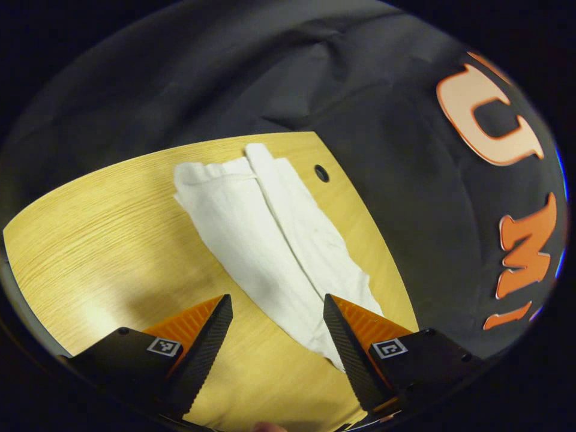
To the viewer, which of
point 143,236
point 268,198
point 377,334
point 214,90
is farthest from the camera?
point 214,90

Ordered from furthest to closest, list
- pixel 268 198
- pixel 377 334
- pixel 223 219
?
pixel 268 198 → pixel 223 219 → pixel 377 334

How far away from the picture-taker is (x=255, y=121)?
18.44 inches

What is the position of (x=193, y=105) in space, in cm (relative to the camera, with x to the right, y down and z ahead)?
(-27.9, -38.3, 43.1)

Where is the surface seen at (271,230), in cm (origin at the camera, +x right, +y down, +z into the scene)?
(-2.4, 2.5, 27.7)

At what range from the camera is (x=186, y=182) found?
0.210m

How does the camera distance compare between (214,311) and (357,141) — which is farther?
(357,141)

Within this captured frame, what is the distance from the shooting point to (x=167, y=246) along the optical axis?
0.174m

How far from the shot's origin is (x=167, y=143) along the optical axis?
540 mm

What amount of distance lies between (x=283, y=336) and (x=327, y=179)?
1.370ft

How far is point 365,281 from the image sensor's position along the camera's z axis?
0.379m

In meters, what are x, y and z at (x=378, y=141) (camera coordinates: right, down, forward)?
(0.264, -0.245, 0.469)

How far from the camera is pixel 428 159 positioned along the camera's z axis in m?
0.390

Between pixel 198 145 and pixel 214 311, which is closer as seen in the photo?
pixel 214 311

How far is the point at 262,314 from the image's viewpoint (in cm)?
20.9

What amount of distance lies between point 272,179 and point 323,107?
1.129 feet

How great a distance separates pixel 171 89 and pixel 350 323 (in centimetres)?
63.0

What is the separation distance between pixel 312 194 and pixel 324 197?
4.1 centimetres

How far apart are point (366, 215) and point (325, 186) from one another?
0.207m

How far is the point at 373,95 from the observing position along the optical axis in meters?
0.395

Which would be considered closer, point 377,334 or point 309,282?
point 377,334

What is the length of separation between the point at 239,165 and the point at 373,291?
1.481 feet

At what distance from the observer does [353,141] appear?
1.699ft
